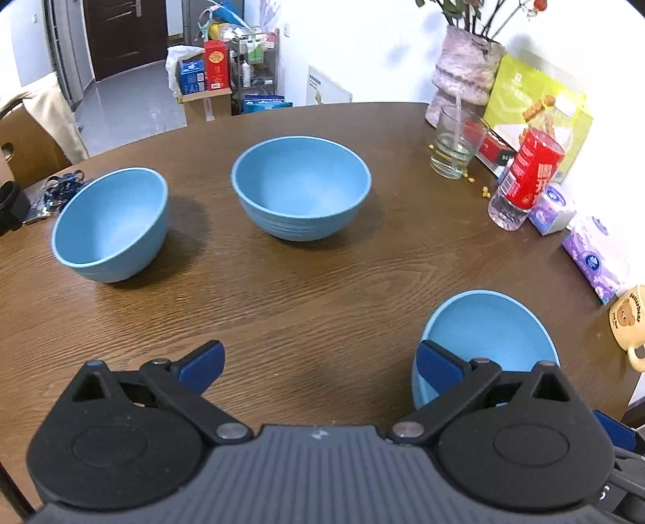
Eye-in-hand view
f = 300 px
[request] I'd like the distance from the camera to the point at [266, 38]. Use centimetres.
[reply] 146.2 centimetres
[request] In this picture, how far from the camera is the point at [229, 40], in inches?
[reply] 55.5 inches
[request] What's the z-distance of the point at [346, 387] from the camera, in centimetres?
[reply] 25.5 centimetres
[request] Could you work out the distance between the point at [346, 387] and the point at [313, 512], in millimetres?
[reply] 229 millimetres
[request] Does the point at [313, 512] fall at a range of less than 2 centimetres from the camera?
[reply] no
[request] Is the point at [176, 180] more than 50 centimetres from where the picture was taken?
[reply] no
